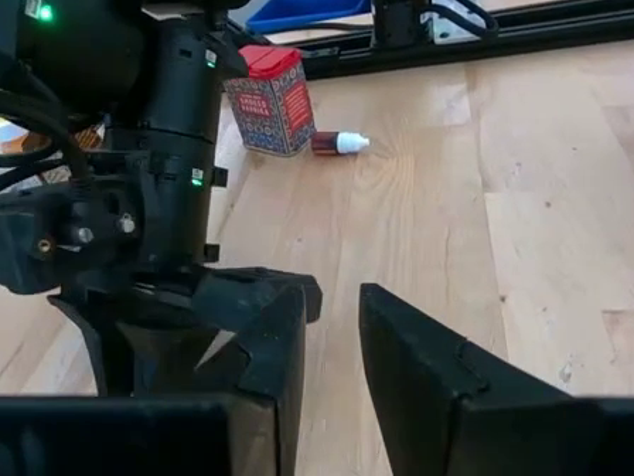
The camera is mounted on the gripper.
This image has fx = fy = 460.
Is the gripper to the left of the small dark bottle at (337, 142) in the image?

yes

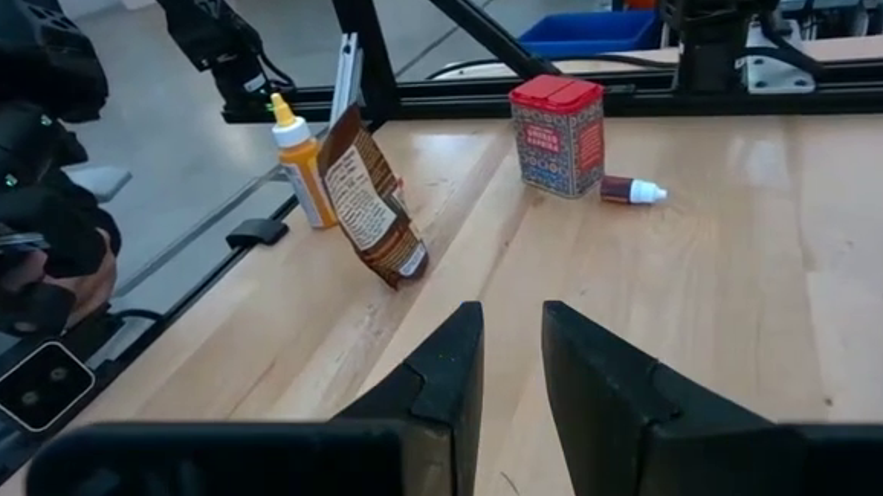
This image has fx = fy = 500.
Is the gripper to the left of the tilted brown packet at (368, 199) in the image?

no

